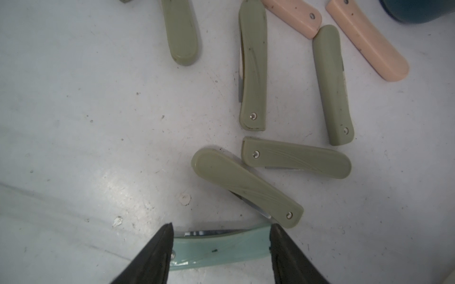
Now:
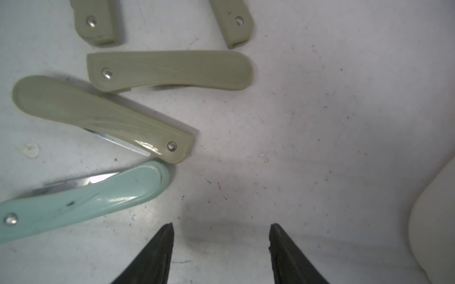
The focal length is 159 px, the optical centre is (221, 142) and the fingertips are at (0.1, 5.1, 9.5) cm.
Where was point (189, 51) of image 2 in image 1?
[312, 148]
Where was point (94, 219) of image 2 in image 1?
[228, 264]
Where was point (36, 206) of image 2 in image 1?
[190, 246]
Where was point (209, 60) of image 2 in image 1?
[322, 155]
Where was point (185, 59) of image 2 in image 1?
[307, 151]
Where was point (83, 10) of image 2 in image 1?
[249, 108]
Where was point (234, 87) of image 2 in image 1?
[336, 177]
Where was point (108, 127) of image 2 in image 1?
[251, 195]
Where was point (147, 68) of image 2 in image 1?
[281, 154]
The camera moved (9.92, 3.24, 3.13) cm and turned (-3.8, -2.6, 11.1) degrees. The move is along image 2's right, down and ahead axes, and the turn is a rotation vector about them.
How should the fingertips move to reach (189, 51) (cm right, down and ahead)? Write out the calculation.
In image 1: (312, 148)
Lens distortion: small
Corrected for the turn = (312, 148) rotated by (3.8, 2.6, -11.1) degrees = (321, 119)
Parallax in x = 321 - 189 = 132 px
Pixels from centre = 321 - 221 = 100 px
Depth = (focal length * move right - pixels from centre * move ahead) / parallax = (159 * 9.92 - 100 * 3.13) / 132 = (1577.28 - 313) / 132 = 1264.28 / 132 = 9.6 cm
Right of the camera ~ -1.9 cm
Down from the camera ~ -5.1 cm
From the fingertips = (right, down, depth) - fingertips = (-1.9, -5.1, 9.6) - (0.1, 5.1, 9.5) = (-2.0, -10.2, 0.1) cm
Is that point where the fingertips would close? no
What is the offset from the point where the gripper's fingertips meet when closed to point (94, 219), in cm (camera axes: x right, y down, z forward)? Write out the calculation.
In image 1: (228, 264)
Lens distortion: small
Corrected for the turn = (228, 264) rotated by (3.8, 2.6, -11.1) degrees = (256, 245)
Parallax in x = 256 - 94 = 162 px
Pixels from centre = 256 - 221 = 35 px
Depth = (focal length * move right - pixels from centre * move ahead) / parallax = (159 * 9.92 - 35 * 3.13) / 162 = (1577.28 - 109.55) / 162 = 1467.73 / 162 = 9.1 cm
Right of the camera ~ -7.2 cm
Down from the camera ~ 4.1 cm
From the fingertips = (right, down, depth) - fingertips = (-7.2, 4.1, 9.1) - (0.1, 5.1, 9.5) = (-7.3, -1.0, -0.4) cm
Is that point where the fingertips would close? no
